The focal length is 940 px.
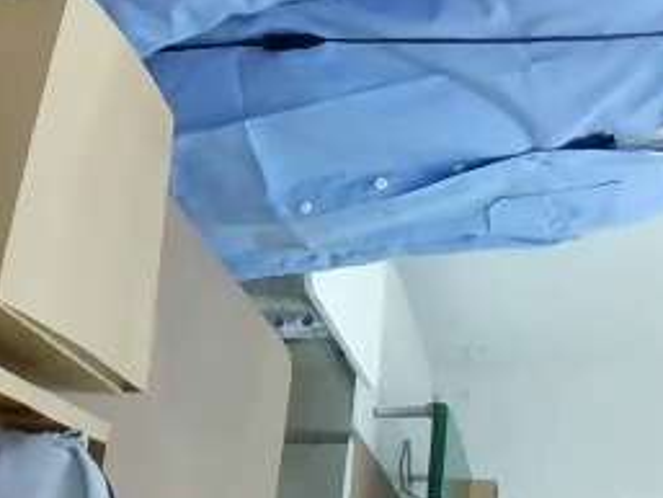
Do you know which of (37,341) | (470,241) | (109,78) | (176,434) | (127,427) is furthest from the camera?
(470,241)

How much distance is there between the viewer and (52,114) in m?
0.582

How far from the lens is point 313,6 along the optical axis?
2.921 feet

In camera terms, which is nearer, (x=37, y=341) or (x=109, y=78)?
(x=37, y=341)

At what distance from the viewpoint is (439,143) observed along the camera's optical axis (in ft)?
3.094

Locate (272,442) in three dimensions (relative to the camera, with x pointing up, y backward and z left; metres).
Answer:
(-0.265, -1.266, 0.078)

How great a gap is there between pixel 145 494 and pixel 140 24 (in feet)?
1.502

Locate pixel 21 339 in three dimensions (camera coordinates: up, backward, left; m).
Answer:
(-0.057, -0.573, 0.197)

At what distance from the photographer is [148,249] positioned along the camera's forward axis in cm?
69.2

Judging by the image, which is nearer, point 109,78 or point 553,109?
point 109,78

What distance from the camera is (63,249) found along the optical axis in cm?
58.2

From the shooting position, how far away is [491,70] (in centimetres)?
89.3

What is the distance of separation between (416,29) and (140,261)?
0.371 meters

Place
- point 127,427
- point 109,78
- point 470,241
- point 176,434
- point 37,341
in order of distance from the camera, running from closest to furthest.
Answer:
point 37,341 → point 109,78 → point 127,427 → point 176,434 → point 470,241

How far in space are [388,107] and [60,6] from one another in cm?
39.5

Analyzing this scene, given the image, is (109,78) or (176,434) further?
(176,434)

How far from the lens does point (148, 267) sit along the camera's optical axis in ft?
2.263

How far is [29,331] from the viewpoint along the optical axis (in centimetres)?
55.7

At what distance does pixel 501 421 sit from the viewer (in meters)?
3.646

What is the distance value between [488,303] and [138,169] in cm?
301.6

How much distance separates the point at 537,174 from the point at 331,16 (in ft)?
0.910

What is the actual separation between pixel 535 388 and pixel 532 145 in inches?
114.39

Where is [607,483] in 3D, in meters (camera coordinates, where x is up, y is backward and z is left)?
(-0.866, -3.416, -1.079)
